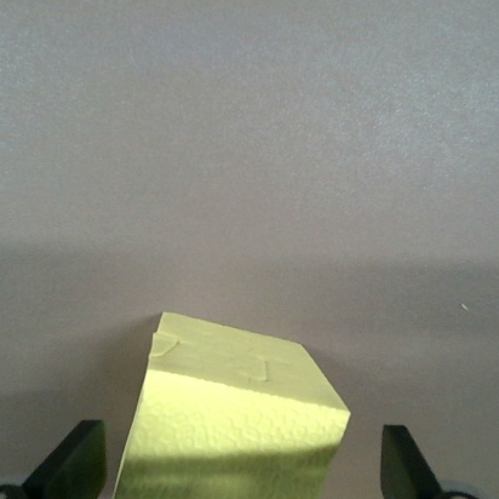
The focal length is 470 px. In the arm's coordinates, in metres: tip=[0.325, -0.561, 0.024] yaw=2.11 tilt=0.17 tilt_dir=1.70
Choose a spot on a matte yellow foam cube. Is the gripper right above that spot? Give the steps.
Matte yellow foam cube: pixel (239, 423)
Where the gripper would land: (244, 447)
Offset right in the image ≈ -0.004 m
Offset up in the image ≈ 0.025 m
Image right, in the arm's axes = (cos(yaw), sin(yaw)) = (cos(2.11), sin(2.11)) = (-0.513, 0.858)
Image up, in the arm's axes = (-sin(yaw), cos(yaw)) = (-0.858, -0.513)
Move = offset right · image right + offset up · image up = -0.004 · (-0.513, 0.858) + 0.025 · (-0.858, -0.513) = (-0.019, -0.016) m
Target = tip + move = (0.325, -0.561) + (-0.019, -0.016) = (0.306, -0.577) m
Distance to move = √((-0.019)² + (-0.016)²) = 0.025 m
Lined up (within 0.02 m)? 0.025 ≥ 0.02, so no
